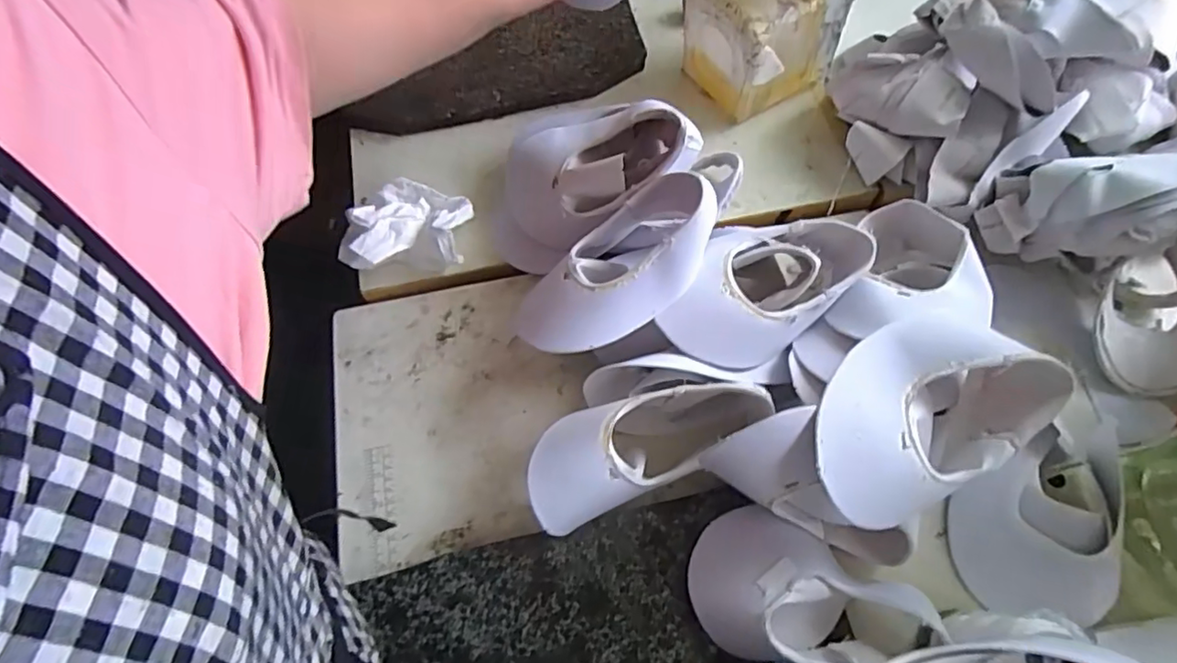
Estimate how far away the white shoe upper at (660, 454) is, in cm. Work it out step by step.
Edge pixels: (531, 504), (765, 389)
True size: about 20.5 cm
Size in the image = sqrt((765 - 531)^2 + (504 - 389)^2) = 261 px
Focal length: about 600 px
Distance = focal length * true size / size in the image = 600 * 20.5 / 261 = 47.1 cm
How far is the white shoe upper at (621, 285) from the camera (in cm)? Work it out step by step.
Edge pixels: (526, 343), (715, 191)
True size: about 19.8 cm
Size in the image = sqrt((715 - 526)^2 + (343 - 191)^2) = 243 px
Distance = focal length * true size / size in the image = 600 * 19.8 / 243 = 48.9 cm
